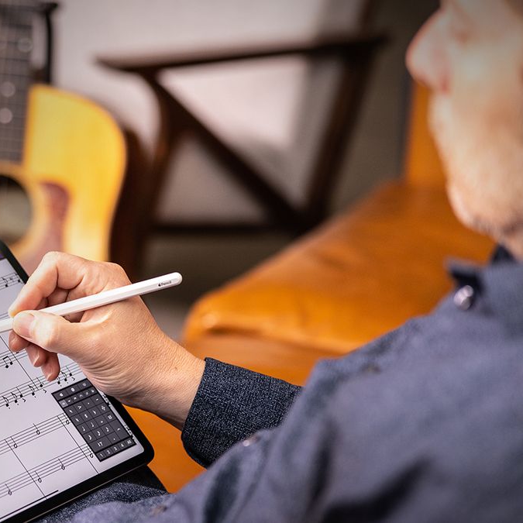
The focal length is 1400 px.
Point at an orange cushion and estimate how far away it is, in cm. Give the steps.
Position in the image: (346, 274)
Edge pixels: (187, 342), (464, 227)
Apparent size = √((464 − 187)² + (342 − 227)²) = 300 px
Actual size ≈ 33.7 cm
Depth = focal length × actual size / apparent size = 1400 × 33.7 / 300 = 157.3 cm
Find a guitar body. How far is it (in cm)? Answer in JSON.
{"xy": [43, 170], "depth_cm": 186.8}
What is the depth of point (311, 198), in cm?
209.7
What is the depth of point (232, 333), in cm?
152.7
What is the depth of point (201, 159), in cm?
209.0
